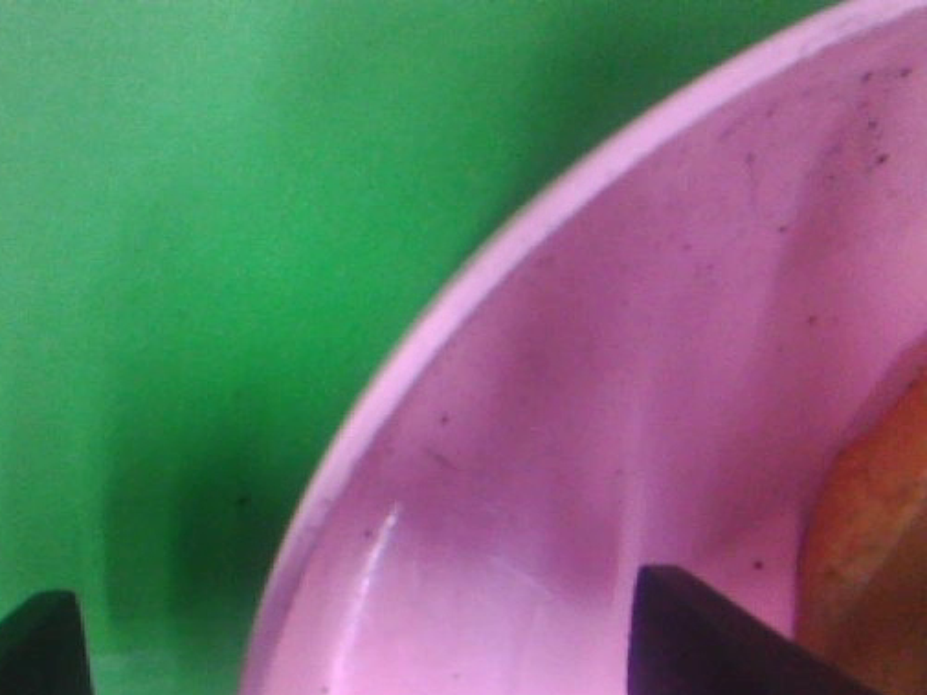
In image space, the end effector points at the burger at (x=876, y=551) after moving up.
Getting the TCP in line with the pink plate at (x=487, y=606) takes 2 cm right and 0 cm up.
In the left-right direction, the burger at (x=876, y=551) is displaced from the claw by 7 cm right.
